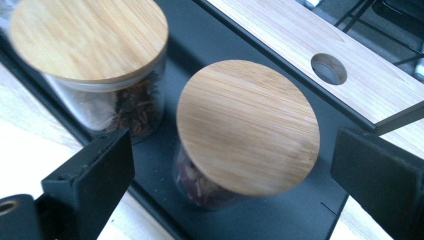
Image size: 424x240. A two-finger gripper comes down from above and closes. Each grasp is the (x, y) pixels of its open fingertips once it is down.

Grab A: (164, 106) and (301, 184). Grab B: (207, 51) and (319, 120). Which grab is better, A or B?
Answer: A

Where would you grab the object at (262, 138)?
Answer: [[173, 95], [297, 194]]

